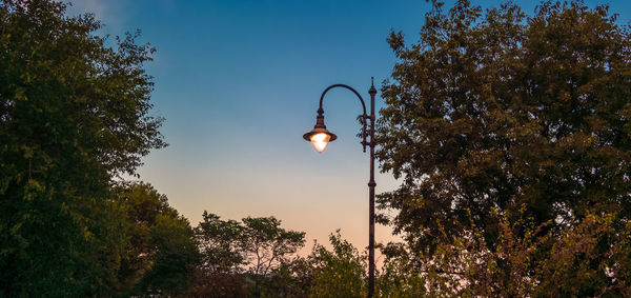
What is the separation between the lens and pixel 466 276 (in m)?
13.3

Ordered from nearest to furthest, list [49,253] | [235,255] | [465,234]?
1. [49,253]
2. [465,234]
3. [235,255]

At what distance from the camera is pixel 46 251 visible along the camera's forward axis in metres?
16.4

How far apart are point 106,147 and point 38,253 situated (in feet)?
16.7

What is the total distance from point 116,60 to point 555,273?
1919cm

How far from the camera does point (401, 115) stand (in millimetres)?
23000

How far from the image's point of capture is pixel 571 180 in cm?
2039

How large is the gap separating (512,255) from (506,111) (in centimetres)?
867

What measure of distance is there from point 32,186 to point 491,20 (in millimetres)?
20259

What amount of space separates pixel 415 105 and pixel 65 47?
15197 mm

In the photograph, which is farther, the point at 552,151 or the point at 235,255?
the point at 235,255

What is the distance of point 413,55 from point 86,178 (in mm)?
14956

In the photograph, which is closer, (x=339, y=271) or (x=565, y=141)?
(x=339, y=271)

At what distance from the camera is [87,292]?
37.8m

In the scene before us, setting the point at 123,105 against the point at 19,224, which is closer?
the point at 19,224

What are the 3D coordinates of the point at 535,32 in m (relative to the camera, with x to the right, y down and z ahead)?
(9.98, -5.29, 21.77)

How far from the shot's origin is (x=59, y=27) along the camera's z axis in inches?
781

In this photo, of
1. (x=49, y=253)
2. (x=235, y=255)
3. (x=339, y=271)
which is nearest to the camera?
(x=339, y=271)

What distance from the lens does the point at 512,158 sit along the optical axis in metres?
20.3

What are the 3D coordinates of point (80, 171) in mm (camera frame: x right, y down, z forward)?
(-8358, 785, 17078)

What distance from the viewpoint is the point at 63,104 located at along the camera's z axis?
16266mm

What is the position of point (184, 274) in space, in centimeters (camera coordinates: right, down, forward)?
(-1188, 1135, 4356)

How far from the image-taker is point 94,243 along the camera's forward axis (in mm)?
17688
